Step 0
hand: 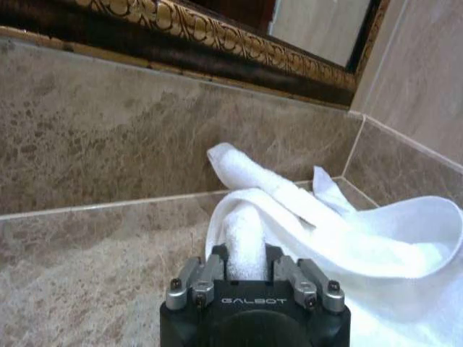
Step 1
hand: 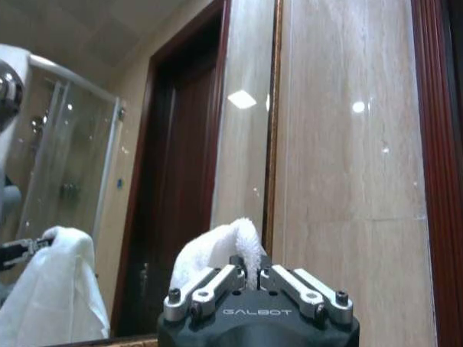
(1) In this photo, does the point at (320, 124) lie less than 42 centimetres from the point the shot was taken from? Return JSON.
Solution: {"value": false}
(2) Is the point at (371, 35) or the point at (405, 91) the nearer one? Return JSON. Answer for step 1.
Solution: {"value": "point at (405, 91)"}
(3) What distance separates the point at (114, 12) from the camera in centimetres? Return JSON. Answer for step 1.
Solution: {"value_cm": 167.6}
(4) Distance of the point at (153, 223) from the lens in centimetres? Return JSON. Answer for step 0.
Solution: {"value_cm": 24.6}
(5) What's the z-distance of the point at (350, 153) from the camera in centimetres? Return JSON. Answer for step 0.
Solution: {"value_cm": 50.7}
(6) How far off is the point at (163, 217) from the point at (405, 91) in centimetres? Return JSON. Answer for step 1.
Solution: {"value_cm": 121.0}
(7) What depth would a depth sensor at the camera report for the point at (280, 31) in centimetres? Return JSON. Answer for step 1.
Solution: {"value_cm": 81.3}
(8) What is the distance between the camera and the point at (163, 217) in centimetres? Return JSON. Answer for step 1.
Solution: {"value_cm": 142.9}
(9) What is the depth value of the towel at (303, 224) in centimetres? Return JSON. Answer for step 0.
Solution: {"value_cm": 22.5}
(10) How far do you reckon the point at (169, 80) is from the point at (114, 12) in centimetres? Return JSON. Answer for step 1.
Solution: {"value_cm": 51.4}
